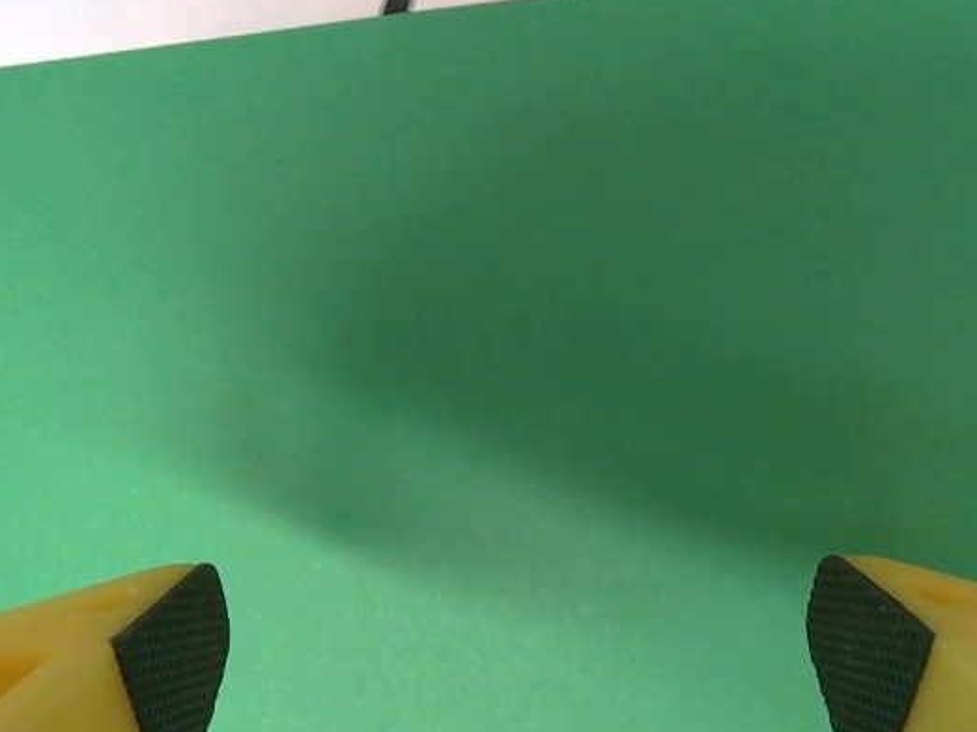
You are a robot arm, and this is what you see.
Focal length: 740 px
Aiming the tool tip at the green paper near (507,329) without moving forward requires 0.001 meters left and 0.024 meters up.
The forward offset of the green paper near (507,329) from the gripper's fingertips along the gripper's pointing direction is 0.029 meters.
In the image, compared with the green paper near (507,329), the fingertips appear lower.
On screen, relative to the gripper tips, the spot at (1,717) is lower.
